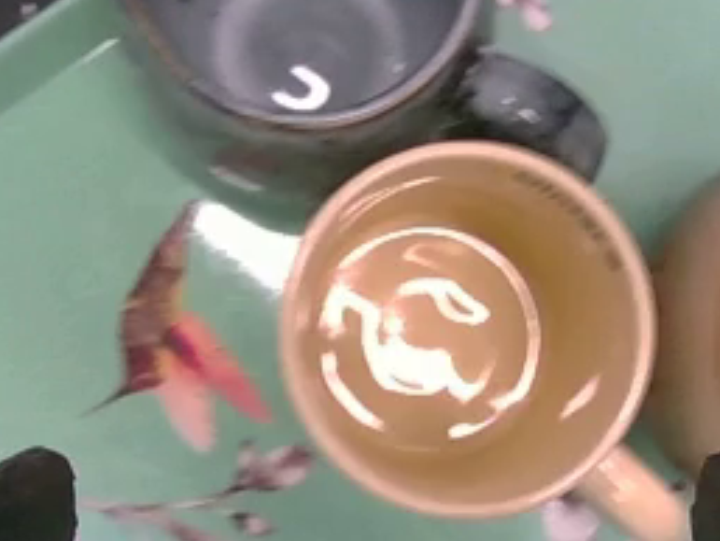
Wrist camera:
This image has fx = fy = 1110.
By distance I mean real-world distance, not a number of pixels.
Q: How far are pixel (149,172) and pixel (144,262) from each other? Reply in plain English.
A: About 26 millimeters apart.
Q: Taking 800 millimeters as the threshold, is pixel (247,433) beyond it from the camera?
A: No.
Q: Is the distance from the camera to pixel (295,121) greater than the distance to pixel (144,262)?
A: No.
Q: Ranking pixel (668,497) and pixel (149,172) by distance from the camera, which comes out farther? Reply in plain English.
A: Pixel (149,172) lies farther out.
